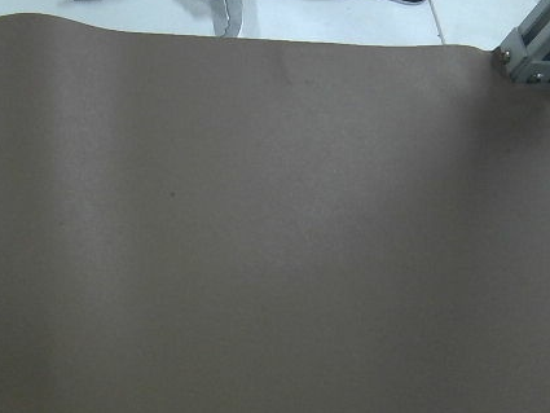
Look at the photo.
Operator: What's the distance to the point at x=21, y=49 from the camera position (cm)? Just the number.
Robot: 35.9
Operator: Please report the distance between the lens and the point at x=434, y=291. Measure in cm. Just the number.
Robot: 35.4
Operator: In this picture, how far from the camera is the point at x=65, y=299 (cm)? Just the number.
Robot: 30.0
